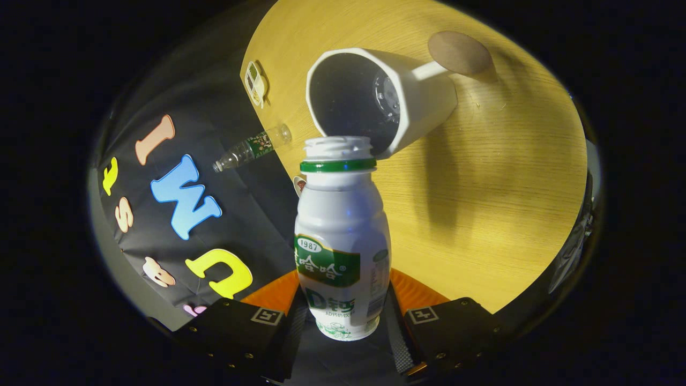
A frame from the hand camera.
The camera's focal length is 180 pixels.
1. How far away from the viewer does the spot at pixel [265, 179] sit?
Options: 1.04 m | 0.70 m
0.70 m
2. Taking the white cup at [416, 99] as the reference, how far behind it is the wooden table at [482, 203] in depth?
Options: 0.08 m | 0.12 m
0.08 m
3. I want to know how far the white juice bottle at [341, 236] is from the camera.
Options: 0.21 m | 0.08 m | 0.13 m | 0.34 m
0.08 m
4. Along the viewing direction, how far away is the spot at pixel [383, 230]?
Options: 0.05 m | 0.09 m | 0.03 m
0.09 m
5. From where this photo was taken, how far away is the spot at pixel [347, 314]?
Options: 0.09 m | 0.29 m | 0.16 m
0.09 m
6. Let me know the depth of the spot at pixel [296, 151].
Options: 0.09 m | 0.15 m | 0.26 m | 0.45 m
0.45 m
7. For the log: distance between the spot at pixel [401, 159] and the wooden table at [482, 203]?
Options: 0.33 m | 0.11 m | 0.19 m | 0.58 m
0.11 m
